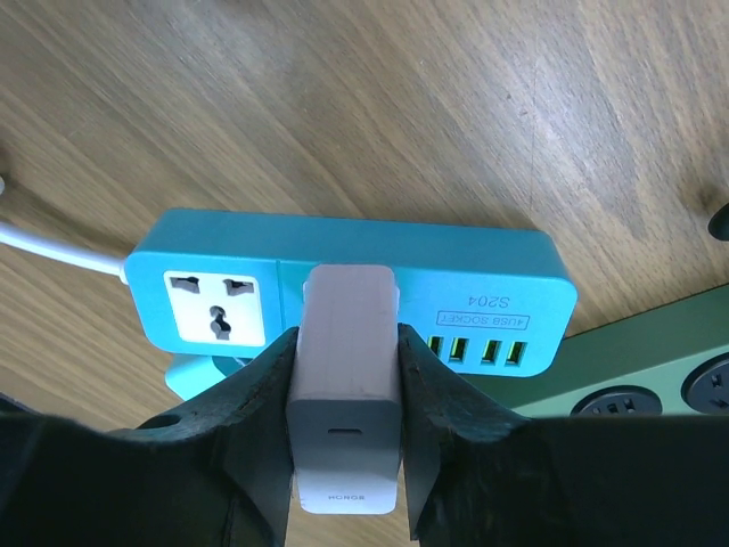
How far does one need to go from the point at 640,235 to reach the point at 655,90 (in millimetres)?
54

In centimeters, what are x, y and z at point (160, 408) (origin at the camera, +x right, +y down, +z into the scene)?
(-11.6, 7.4, 25.2)

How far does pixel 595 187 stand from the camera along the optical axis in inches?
6.30

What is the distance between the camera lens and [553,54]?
0.445ft

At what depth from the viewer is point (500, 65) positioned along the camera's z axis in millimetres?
139

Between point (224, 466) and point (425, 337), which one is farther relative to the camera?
point (425, 337)

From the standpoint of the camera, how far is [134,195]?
0.173 meters

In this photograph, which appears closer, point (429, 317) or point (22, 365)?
point (429, 317)

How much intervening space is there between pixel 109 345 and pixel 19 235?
0.077m

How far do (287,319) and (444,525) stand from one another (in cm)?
10.6

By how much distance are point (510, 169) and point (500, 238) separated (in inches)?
0.99

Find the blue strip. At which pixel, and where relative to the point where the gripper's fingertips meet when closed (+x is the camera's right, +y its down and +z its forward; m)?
[478,268], offset (0.043, -0.022, 0.002)

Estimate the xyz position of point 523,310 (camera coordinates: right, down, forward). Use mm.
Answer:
(54, 12, 157)

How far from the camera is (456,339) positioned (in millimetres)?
168

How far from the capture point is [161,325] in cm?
16.7

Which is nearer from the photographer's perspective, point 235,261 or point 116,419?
point 235,261

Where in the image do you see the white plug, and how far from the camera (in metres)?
(345,393), 0.106 metres

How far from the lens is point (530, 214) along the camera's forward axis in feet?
0.552

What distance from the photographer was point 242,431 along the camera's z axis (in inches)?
2.97
